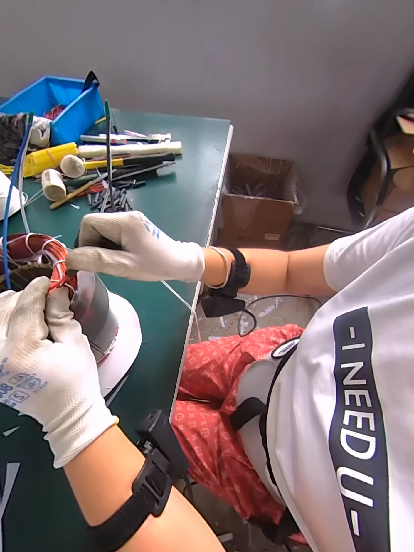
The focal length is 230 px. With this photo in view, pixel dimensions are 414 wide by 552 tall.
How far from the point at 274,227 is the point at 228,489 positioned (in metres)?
1.125

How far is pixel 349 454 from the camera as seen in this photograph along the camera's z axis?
0.591 ft

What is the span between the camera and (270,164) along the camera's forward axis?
128.5 centimetres

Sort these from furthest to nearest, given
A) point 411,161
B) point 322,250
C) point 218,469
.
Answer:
point 411,161 → point 218,469 → point 322,250

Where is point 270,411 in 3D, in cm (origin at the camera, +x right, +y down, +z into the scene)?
(9.5, 20.3, 33.7)

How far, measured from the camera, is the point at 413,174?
2.679 ft

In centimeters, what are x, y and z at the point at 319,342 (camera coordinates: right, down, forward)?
(13.4, 7.9, 26.7)

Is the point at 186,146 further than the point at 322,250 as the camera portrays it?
Yes

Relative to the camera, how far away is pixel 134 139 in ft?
2.420

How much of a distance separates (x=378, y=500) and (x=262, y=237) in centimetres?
122.5

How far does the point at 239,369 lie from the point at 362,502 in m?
0.392

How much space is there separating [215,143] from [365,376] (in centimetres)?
79.0

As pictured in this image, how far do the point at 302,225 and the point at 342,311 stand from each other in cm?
153.3

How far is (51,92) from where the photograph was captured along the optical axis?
0.806 metres

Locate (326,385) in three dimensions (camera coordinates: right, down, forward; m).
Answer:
(0.123, 0.113, 0.233)

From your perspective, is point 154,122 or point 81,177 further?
point 154,122

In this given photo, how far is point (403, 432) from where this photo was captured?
165 millimetres

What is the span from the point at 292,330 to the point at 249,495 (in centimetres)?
32.6

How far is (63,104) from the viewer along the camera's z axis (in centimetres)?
83.6

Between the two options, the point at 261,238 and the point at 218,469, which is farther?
the point at 261,238

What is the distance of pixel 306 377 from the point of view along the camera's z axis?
0.867 feet

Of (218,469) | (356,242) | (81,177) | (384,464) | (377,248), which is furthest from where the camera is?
(81,177)

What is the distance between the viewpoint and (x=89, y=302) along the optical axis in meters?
0.286
